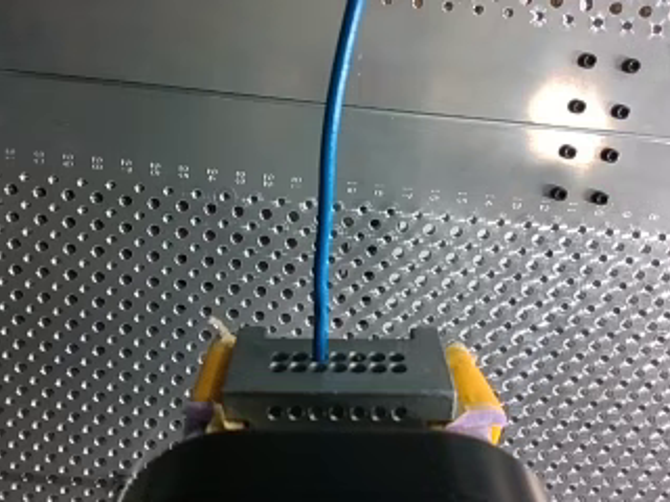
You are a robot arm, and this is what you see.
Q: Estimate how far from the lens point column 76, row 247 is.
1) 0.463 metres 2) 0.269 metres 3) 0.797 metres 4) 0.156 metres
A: 1)
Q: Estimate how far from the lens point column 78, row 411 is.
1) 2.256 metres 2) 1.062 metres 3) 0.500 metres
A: 3)
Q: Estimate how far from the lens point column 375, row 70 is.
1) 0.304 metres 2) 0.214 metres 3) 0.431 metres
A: 3)
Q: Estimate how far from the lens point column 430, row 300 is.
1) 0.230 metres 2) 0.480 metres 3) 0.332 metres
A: 2)
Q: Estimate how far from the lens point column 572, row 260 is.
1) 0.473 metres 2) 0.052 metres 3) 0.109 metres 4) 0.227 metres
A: 1)
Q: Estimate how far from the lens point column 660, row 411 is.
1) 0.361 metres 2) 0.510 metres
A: 2)
